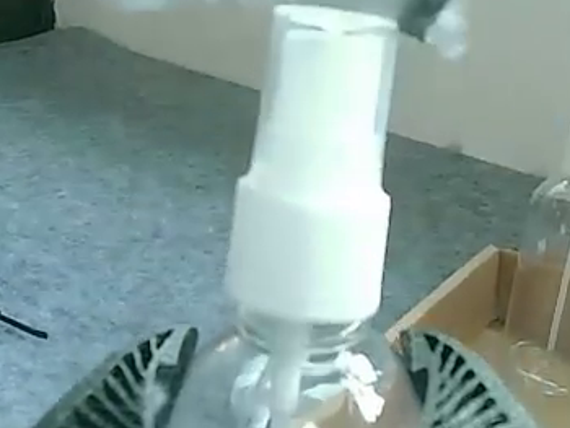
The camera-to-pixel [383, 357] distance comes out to 11 centimetres.
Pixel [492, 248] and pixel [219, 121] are 28 centimetres apart.
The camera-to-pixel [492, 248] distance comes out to 33 centimetres.
